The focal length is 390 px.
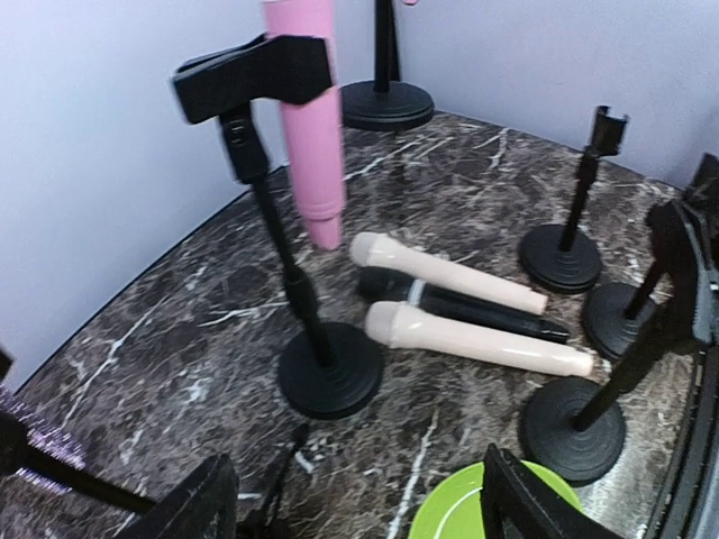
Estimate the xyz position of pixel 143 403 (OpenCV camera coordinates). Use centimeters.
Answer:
(-24.2, 15.5, 38.8)

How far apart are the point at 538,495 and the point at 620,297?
0.409 meters

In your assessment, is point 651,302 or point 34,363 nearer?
point 651,302

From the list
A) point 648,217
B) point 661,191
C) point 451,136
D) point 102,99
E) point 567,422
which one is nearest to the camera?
point 648,217

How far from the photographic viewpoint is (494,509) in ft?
0.267

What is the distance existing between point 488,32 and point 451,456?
2.460 feet

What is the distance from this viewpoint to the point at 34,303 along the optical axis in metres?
0.434

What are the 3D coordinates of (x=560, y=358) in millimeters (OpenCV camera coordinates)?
(202, 85, 328)

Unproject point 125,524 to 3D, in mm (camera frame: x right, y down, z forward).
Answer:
(-230, 259, 287)

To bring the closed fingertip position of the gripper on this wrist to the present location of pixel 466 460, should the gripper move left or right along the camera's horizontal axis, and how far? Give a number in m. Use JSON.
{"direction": "right", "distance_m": 0.101}

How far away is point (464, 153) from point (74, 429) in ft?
2.400

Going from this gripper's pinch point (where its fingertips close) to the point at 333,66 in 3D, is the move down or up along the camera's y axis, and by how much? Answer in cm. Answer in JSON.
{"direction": "up", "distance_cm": 15.2}

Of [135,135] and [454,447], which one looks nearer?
[454,447]

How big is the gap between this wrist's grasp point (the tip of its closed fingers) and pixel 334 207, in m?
0.169

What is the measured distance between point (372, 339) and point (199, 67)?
0.305m

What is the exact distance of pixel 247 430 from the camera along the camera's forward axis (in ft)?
1.167

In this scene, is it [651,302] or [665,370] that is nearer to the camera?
[665,370]

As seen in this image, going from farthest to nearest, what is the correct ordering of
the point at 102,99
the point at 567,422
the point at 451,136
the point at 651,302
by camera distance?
the point at 451,136, the point at 102,99, the point at 651,302, the point at 567,422

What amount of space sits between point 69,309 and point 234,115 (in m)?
0.501

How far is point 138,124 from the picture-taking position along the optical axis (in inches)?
18.56

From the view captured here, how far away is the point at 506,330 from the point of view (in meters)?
0.367

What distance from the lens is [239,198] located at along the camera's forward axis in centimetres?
65.2

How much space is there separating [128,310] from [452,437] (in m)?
0.457

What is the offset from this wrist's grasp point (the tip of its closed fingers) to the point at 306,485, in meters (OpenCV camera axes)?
(-0.042, 0.140, 0.219)

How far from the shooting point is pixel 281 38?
152 mm

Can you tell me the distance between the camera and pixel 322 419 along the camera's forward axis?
354 mm

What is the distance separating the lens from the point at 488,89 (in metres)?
0.730
